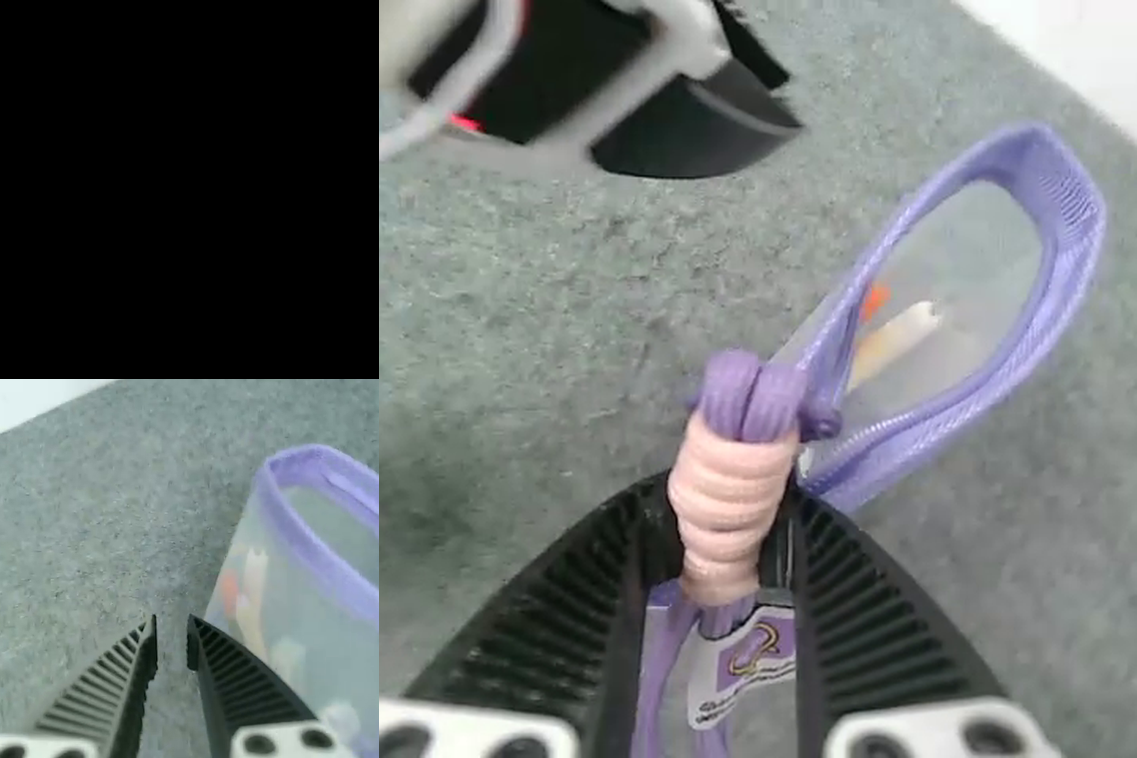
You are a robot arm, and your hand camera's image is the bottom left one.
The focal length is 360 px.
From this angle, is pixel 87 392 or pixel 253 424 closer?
pixel 253 424

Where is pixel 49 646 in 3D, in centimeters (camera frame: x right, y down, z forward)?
(-12.3, 6.9, 31.4)

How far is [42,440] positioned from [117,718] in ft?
1.320

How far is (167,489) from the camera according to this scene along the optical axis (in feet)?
1.221

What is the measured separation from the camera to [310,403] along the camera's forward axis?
40.5 centimetres

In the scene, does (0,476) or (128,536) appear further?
(0,476)

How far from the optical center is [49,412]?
0.425 m

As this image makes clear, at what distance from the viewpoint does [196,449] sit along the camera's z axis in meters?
0.390

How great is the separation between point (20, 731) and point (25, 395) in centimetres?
42.3

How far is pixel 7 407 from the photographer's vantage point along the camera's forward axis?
399 mm

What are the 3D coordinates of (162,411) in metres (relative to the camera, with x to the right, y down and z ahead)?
(-0.032, -0.181, 0.414)

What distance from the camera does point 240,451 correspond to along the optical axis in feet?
1.265

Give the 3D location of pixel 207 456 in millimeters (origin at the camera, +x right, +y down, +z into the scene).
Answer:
(19, -122, 386)

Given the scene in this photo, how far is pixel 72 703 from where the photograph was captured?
0.086 m

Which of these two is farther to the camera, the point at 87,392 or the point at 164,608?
the point at 87,392

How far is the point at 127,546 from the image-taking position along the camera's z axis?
13.73 inches

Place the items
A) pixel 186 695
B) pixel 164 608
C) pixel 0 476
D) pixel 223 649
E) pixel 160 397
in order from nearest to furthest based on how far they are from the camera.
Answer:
pixel 223 649
pixel 186 695
pixel 164 608
pixel 0 476
pixel 160 397

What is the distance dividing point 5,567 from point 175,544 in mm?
167

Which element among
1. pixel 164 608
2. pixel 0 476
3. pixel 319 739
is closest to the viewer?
pixel 319 739

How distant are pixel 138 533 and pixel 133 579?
4.9 cm

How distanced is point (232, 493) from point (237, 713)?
30.5 cm

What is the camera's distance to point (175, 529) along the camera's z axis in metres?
0.353
